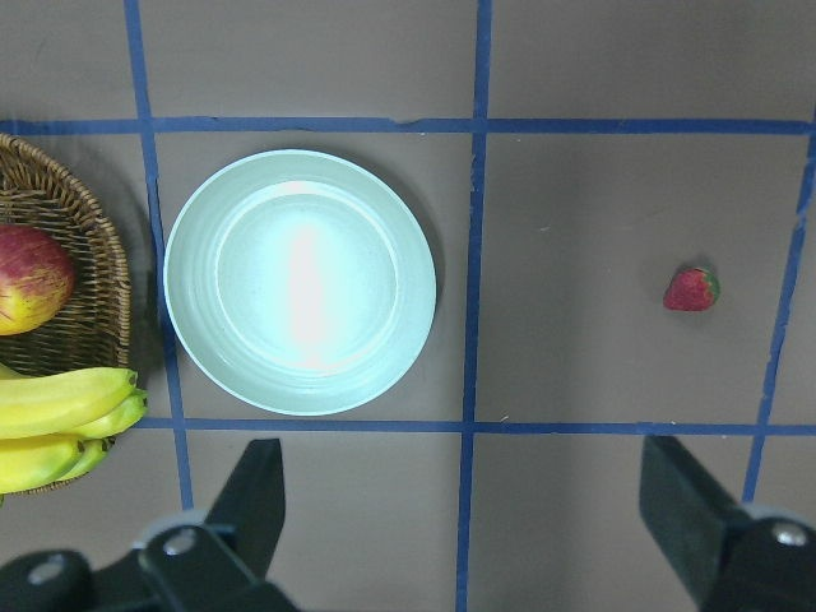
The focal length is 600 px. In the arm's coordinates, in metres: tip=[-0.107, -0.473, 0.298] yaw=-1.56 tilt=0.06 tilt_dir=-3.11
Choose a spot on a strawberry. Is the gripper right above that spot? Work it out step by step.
Strawberry: pixel (692, 290)
Where the gripper would land: (441, 252)
Offset right in the image ≈ 0.180 m
Offset up in the image ≈ -0.026 m
Image right, in the arm's axes = (cos(yaw), sin(yaw)) = (cos(-1.56), sin(-1.56)) = (0.011, -1.000)
Image up, in the arm's axes = (-sin(yaw), cos(yaw)) = (1.000, 0.011)
Move = offset right × image right + offset up × image up = 0.180 × (0.011, -1.000) + (-0.026) × (1.000, 0.011) = (-0.024, -0.180) m
New position = tip + move = (-0.107, -0.473) + (-0.024, -0.180) = (-0.131, -0.653) m
Distance to move = √((-0.024)² + (-0.180)²) = 0.182 m
Lined up (within 0.02 m)? 0.182 ≥ 0.02, so no
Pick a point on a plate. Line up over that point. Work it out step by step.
Plate: pixel (301, 279)
Where the gripper would land: (441, 252)
Offset right in the image ≈ -0.106 m
Offset up in the image ≈ -0.018 m
Image right, in the arm's axes = (cos(yaw), sin(yaw)) = (cos(-1.56), sin(-1.56)) = (0.011, -1.000)
Image up, in the arm's axes = (-sin(yaw), cos(yaw)) = (1.000, 0.011)
Move = offset right × image right + offset up × image up = -0.106 × (0.011, -1.000) + (-0.018) × (1.000, 0.011) = (-0.019, 0.106) m
New position = tip + move = (-0.107, -0.473) + (-0.019, 0.106) = (-0.126, -0.367) m
Distance to move = √((-0.019)² + 0.106²) = 0.108 m
Lined up before moving (within 0.02 m)? 0.108 ≥ 0.02, so no
